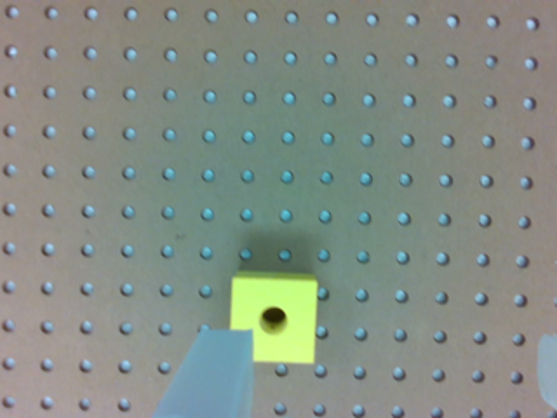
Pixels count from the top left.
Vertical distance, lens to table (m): 0.34
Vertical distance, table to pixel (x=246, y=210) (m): 0.00
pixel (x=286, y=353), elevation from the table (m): 0.03
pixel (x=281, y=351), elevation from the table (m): 0.03
